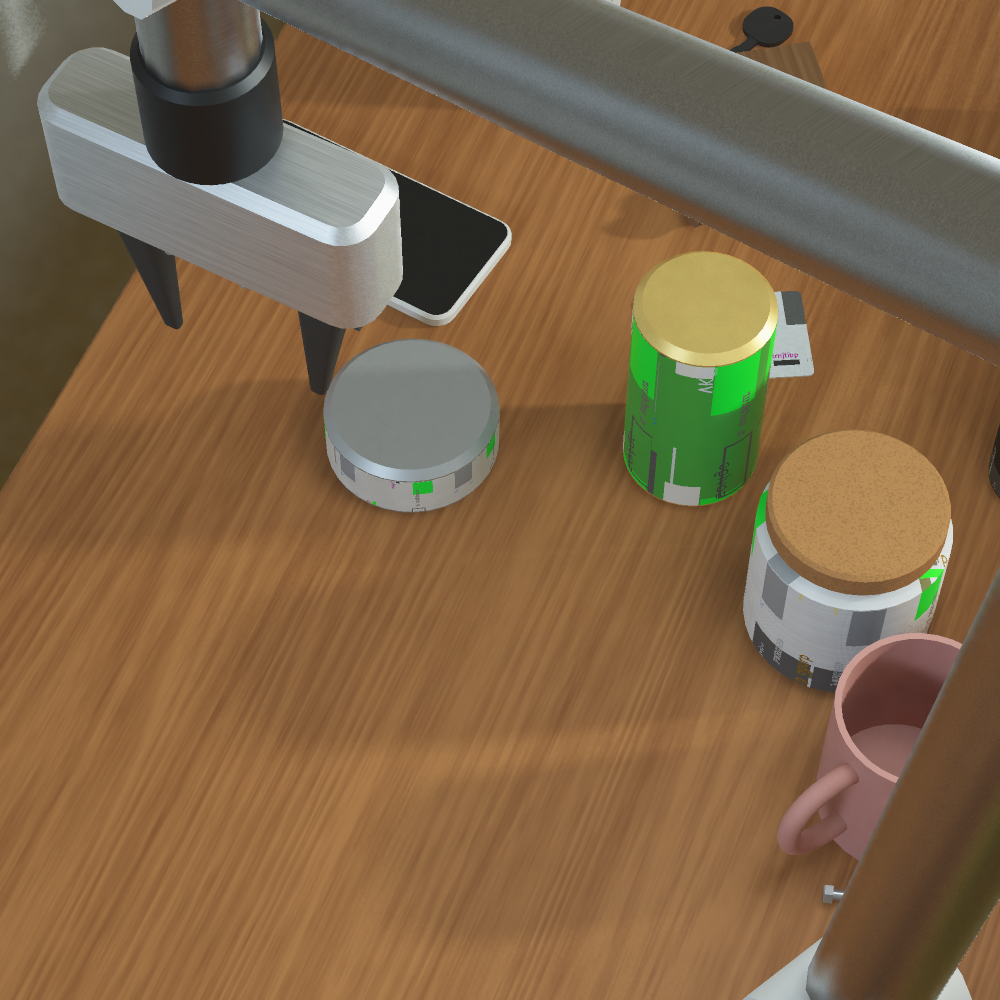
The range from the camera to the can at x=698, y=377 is 1.2 meters.
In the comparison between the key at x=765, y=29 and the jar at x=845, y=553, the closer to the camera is the jar.
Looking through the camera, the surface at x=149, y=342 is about 1.3 meters away.
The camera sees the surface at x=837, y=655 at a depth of 1.2 meters.
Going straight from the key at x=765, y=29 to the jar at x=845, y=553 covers 0.4 meters.
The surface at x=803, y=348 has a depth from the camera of 1.3 meters.
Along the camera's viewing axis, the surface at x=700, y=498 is 1.3 meters out.
